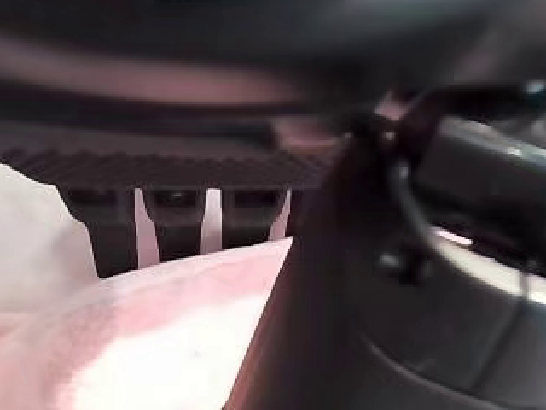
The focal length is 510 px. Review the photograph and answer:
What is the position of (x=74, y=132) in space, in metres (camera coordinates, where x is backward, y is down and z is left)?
(-0.063, -0.009, 0.024)

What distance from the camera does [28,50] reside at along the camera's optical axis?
0.052 meters

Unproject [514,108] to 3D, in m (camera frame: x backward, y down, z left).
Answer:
(-0.057, -0.009, -0.025)

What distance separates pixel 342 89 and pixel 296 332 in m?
0.028

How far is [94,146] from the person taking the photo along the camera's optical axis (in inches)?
2.63

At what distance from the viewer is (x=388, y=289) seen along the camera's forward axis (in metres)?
0.054

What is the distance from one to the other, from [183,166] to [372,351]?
41 millimetres

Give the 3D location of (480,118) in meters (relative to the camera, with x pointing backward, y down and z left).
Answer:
(-0.056, -0.008, -0.021)

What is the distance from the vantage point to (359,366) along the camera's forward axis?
0.180ft

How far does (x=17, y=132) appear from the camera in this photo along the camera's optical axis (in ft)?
0.204

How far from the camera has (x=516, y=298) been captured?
0.048m

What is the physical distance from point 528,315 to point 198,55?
40 mm

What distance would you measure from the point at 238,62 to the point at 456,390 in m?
0.039

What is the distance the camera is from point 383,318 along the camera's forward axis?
0.054m

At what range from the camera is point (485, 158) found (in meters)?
0.054

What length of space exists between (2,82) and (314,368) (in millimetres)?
46

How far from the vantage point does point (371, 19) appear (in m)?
0.051

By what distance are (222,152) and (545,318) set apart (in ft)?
0.136
